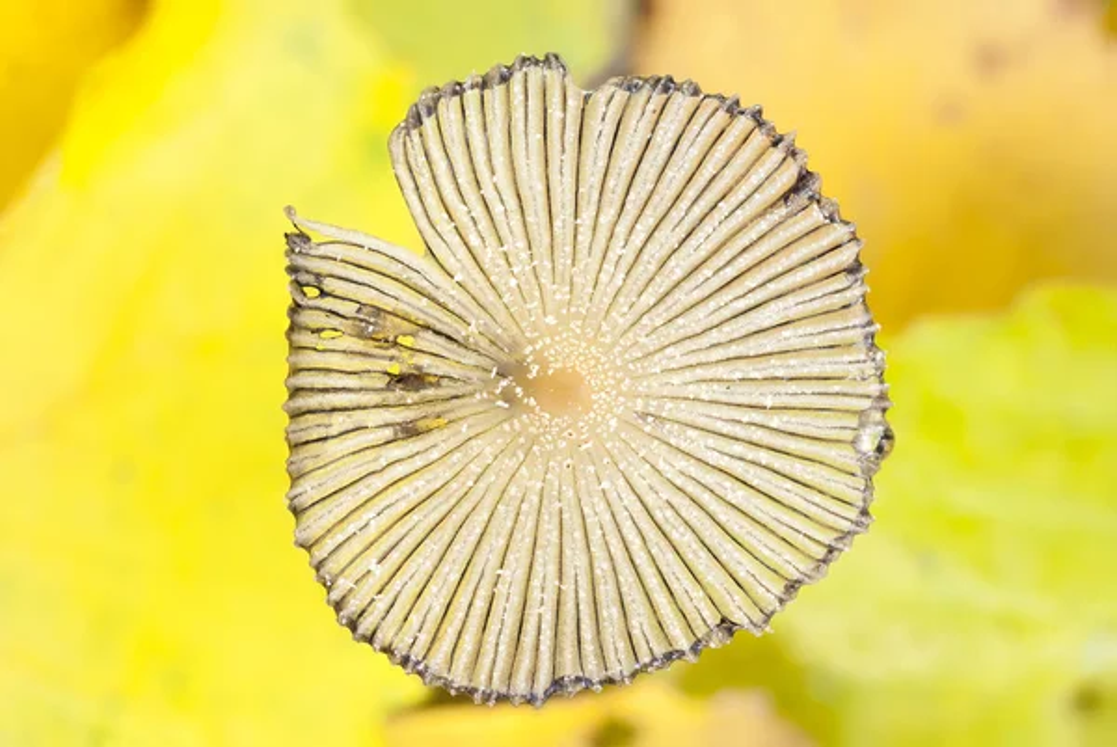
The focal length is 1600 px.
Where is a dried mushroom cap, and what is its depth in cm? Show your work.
Pixel: (578, 386)
Opposite edges: (416, 671), (740, 107)
Size in pixels = sqrt((740 - 416)**2 + (671 - 107)**2) = 650 px
Actual size ~ 2.2 cm
Distance from the camera = focal length * actual size / size in pixels = 1600 * 2.2 / 650 = 5.4 cm
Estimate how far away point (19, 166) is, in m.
0.071
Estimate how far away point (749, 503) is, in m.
0.055
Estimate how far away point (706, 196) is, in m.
0.054
